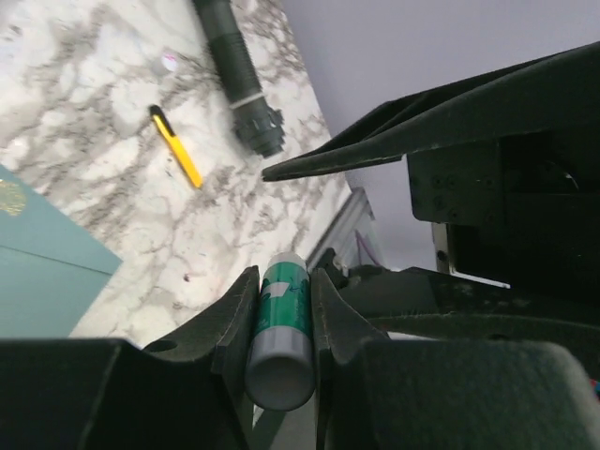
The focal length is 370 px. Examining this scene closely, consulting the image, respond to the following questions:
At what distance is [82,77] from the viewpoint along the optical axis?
13.75 inches

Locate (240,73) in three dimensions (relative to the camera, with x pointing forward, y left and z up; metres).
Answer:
(0.481, 0.083, 0.205)

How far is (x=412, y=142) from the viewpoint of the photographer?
0.413 feet

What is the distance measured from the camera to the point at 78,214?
33.5 centimetres

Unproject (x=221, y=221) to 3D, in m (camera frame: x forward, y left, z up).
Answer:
(0.485, 0.107, 0.010)

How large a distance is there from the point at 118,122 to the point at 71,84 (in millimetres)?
51

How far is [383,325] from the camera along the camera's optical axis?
0.475 ft

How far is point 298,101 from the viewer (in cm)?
66.8

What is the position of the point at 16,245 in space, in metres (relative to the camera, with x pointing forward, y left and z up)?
(0.292, 0.231, -0.013)

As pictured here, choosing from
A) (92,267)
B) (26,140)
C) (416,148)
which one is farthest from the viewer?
(92,267)

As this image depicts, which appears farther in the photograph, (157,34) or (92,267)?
(157,34)

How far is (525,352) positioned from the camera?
1.32 inches

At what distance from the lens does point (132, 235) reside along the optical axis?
378 mm

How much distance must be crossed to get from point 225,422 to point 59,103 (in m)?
0.358

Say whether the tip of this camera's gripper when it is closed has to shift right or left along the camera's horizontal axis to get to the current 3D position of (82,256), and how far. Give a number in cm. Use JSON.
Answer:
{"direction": "left", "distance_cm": 19.5}

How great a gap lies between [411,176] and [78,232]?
0.987ft

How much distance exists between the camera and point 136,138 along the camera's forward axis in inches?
15.40

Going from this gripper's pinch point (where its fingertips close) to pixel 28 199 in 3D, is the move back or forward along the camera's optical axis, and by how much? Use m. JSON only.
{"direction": "forward", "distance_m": 0.153}

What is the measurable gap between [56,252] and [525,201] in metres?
0.349

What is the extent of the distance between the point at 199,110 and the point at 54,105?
17.3 cm

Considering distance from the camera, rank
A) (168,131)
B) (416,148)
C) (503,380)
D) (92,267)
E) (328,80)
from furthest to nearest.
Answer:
(328,80), (168,131), (92,267), (416,148), (503,380)

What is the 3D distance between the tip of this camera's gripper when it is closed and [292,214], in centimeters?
47.2

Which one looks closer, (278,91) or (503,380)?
(503,380)

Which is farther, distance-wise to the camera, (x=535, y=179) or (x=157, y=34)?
(x=157, y=34)

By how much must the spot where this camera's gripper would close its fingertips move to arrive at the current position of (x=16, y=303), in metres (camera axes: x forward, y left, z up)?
(0.140, 0.222, -0.040)

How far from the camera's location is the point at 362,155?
0.429 ft

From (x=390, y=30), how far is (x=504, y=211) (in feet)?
1.946
